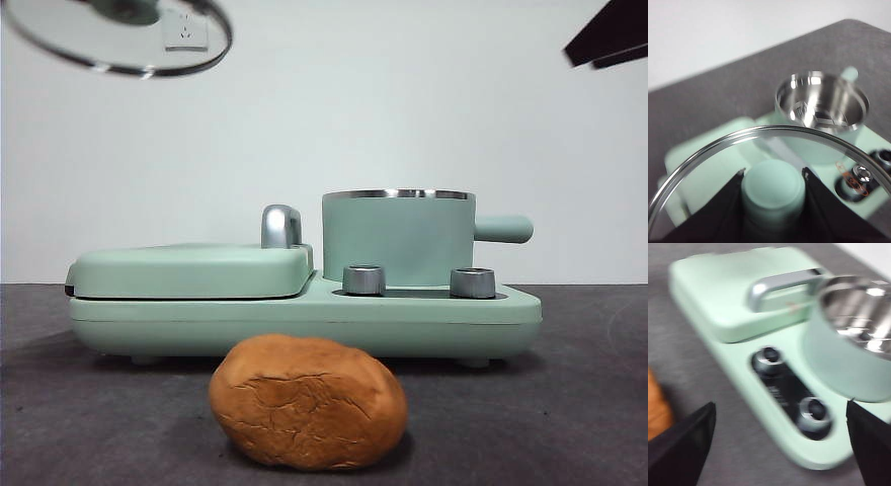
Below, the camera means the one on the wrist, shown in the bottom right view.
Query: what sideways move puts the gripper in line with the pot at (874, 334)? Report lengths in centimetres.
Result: Estimate: 13.4 cm to the right.
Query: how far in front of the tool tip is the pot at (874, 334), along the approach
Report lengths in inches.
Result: 9.8 in ahead.
